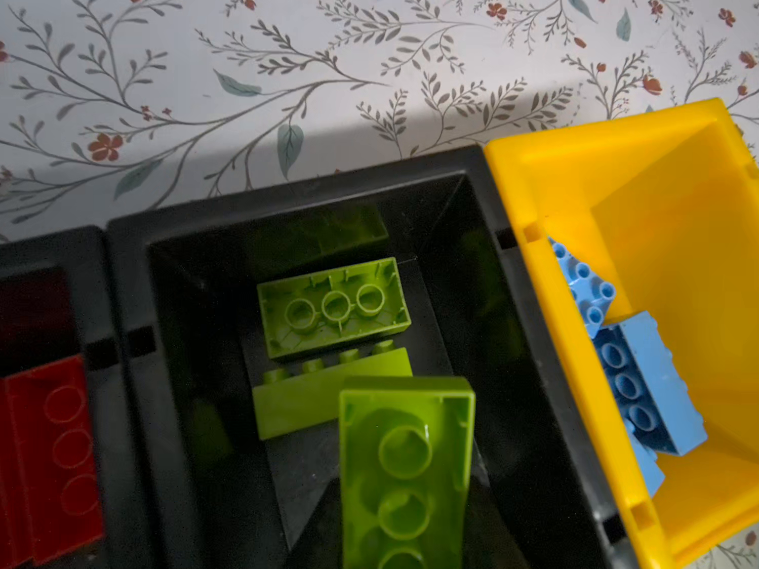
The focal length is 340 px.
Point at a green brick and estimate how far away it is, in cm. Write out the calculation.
Position in the image: (345, 305)
Edge pixels: (262, 323), (403, 293)
Apparent size = √((403 − 262)² + (323 − 293)²) = 144 px
Actual size ≈ 6.3 cm
Distance from the camera = focal length × actual size ÷ apparent size = 340 × 6.3 ÷ 144 = 14.9 cm
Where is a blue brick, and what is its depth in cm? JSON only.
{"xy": [649, 387], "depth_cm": 16.0}
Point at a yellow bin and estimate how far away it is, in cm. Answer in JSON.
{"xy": [645, 191], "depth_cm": 17.1}
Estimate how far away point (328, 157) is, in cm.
19.5
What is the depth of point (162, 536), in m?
0.082
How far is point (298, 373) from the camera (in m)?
0.155
